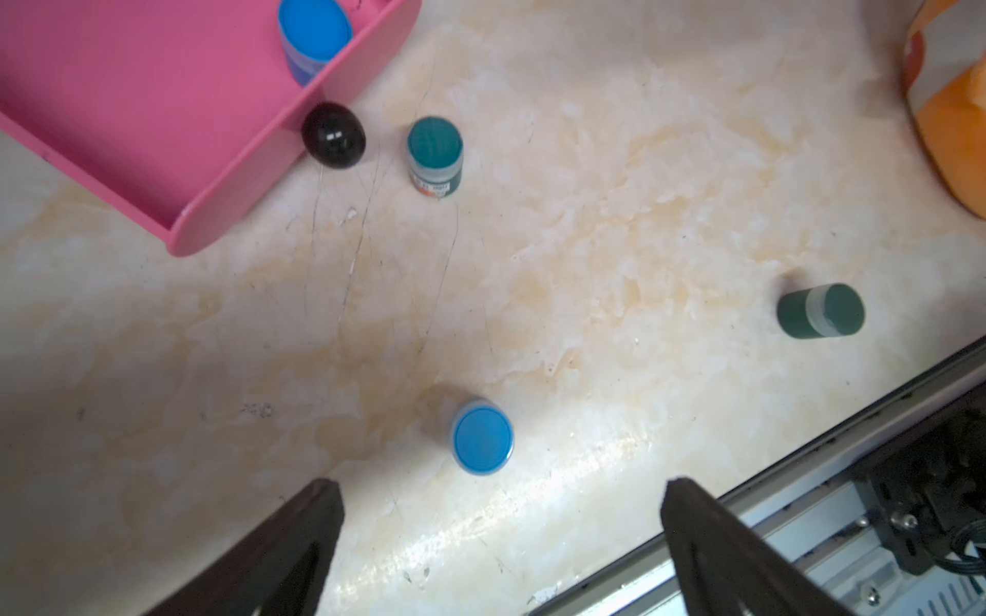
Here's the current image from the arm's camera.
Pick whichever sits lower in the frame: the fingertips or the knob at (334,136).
The fingertips are lower in the frame.
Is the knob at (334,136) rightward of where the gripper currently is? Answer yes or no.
No
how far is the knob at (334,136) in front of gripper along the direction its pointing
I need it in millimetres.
Around 128 millimetres to go.
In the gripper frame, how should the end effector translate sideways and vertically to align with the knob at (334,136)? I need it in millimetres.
It's 82 millimetres left and 80 millimetres up in the gripper's frame.
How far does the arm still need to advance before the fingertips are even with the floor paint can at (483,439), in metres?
That'd be 0.066 metres.
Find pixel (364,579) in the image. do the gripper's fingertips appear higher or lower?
The gripper's fingertips are higher in the image.
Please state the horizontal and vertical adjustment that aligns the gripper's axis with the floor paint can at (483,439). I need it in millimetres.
Move 7 millimetres left and 49 millimetres down.
